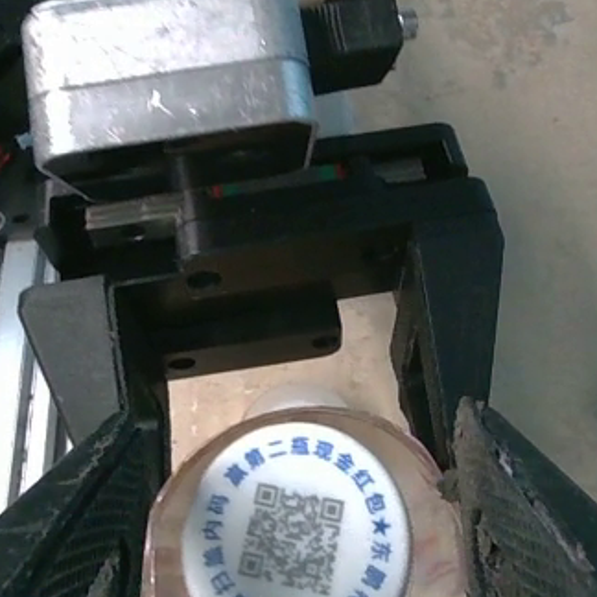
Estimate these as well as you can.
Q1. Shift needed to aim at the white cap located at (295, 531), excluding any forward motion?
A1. The move is 0.001 m to the left and 0.008 m down.

